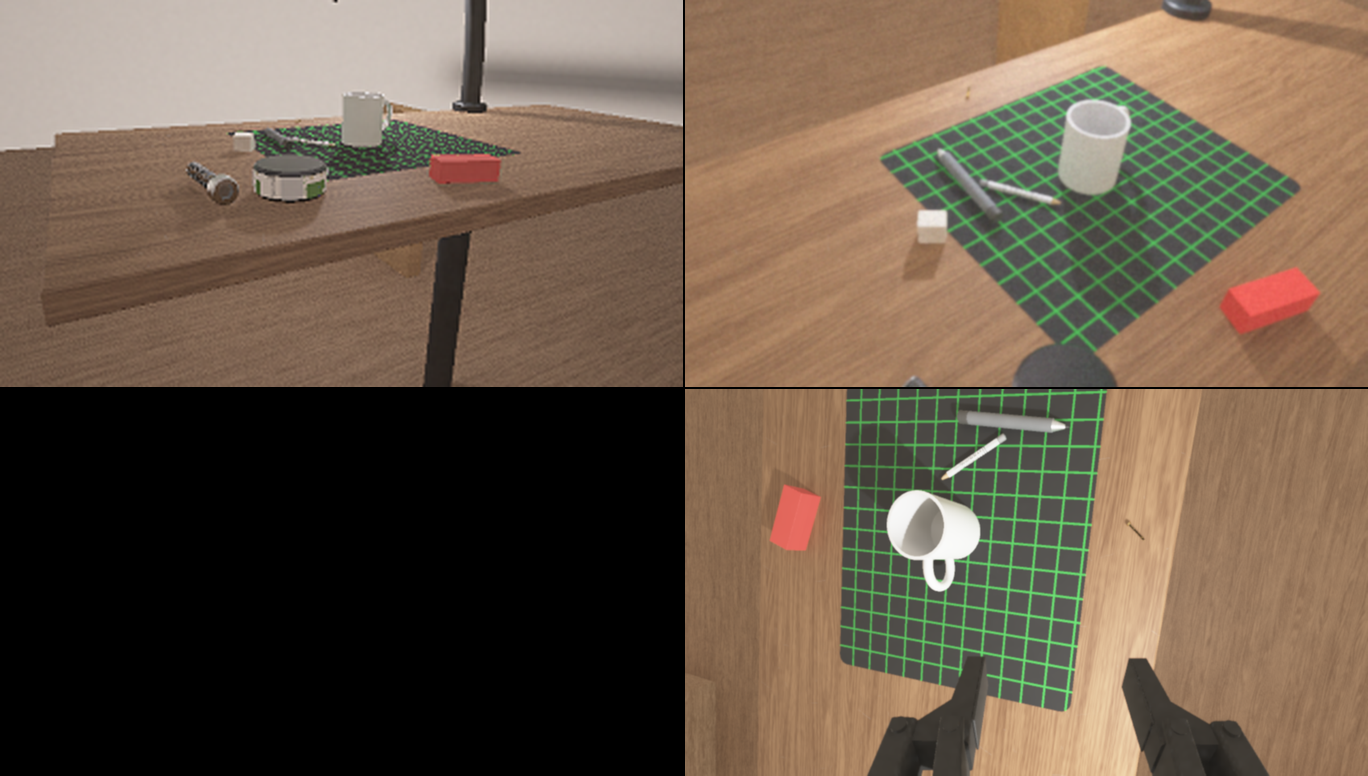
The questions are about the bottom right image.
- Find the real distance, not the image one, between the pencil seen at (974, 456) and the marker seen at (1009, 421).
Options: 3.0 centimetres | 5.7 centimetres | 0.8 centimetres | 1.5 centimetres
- 5.7 centimetres
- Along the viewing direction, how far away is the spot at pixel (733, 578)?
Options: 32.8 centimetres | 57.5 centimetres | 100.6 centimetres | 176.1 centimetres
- 176.1 centimetres
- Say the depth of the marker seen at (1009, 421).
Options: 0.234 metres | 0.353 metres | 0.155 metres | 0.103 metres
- 0.353 metres
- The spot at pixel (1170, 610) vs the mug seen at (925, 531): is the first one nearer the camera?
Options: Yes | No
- No
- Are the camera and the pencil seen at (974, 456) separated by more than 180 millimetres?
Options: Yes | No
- Yes
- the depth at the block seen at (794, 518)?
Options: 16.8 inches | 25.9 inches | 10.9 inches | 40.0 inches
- 16.8 inches
